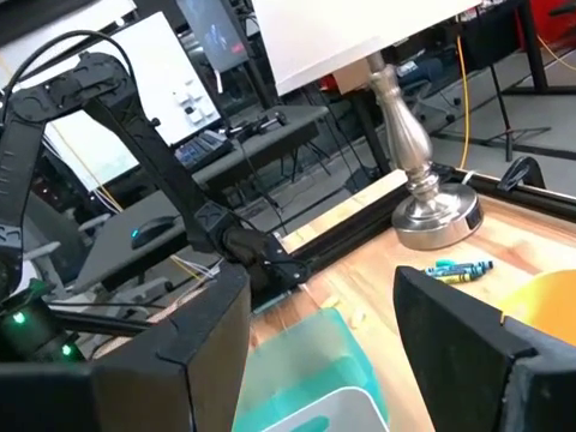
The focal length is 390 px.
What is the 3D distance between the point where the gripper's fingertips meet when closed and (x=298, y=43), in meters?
0.370

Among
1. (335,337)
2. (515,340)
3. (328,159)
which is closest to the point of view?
(515,340)

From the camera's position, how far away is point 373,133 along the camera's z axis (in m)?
2.890

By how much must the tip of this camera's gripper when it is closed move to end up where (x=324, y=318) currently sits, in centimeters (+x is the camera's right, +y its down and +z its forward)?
(3.0, 9.7, 32.8)

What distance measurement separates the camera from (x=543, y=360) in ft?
0.190

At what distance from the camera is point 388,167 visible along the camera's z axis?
2910 mm

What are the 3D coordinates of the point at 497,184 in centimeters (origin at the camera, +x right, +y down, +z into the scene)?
(30.9, -4.7, 56.7)

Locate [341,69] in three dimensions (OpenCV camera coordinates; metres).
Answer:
(0.054, -0.149, 0.392)

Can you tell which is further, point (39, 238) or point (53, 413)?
point (39, 238)

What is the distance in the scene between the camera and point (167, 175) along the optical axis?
52.6 centimetres

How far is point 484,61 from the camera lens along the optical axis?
9.430ft

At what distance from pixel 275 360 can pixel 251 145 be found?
0.685 m

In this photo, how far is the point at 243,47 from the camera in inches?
38.39

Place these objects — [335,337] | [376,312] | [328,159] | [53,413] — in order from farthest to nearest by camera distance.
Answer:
[328,159] → [376,312] → [335,337] → [53,413]

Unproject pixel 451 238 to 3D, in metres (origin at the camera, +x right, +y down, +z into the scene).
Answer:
(0.224, 0.030, 0.527)

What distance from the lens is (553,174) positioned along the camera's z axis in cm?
198.7

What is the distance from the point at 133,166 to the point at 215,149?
7.286ft

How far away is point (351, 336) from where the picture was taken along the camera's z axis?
1.302 ft

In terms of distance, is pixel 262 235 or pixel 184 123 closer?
pixel 262 235

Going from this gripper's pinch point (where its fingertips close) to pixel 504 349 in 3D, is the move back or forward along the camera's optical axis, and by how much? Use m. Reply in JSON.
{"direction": "back", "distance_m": 0.048}

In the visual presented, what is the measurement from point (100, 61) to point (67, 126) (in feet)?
9.102

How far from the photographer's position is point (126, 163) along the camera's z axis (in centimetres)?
301.3

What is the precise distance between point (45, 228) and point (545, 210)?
9.672ft

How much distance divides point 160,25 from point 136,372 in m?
3.407

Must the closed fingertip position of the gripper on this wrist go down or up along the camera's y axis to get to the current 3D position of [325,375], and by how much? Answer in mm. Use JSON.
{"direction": "down", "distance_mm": 163}

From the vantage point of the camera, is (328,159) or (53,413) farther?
(328,159)

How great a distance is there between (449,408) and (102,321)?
59.7 centimetres
